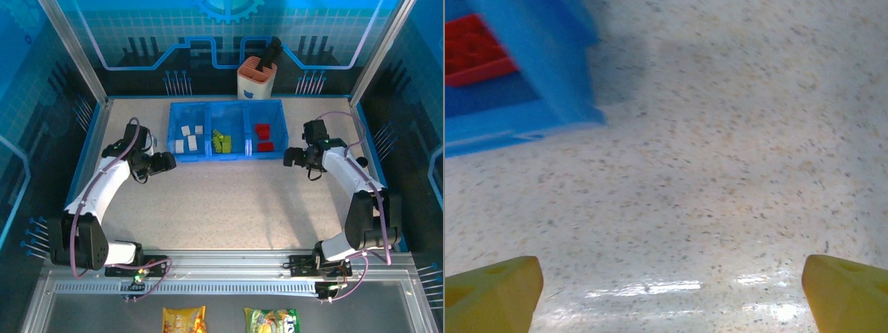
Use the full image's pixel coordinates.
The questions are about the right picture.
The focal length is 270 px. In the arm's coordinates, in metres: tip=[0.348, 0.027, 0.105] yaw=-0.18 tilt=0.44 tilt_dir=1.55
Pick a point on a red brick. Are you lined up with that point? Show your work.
Red brick: pixel (473, 48)
Where the gripper would land: (681, 216)
Gap right in the image ≈ -0.126 m
Gap up in the image ≈ 0.108 m
Image right, in the arm's axes = (cos(yaw), sin(yaw)) = (cos(-0.18), sin(-0.18)) = (0.984, -0.179)
Image up, in the arm's axes = (-sin(yaw), cos(yaw)) = (0.179, 0.984)
Move = gap right × image right + gap up × image up = -0.126 × (0.984, -0.179) + 0.108 × (0.179, 0.984) = (-0.105, 0.129) m
Goal = tip + move = (0.348, 0.027) + (-0.105, 0.129) = (0.243, 0.156) m
Distance to move = √((-0.105)² + 0.129²) = 0.166 m
Lined up (within 0.02 m)? 0.166 ≥ 0.02, so no
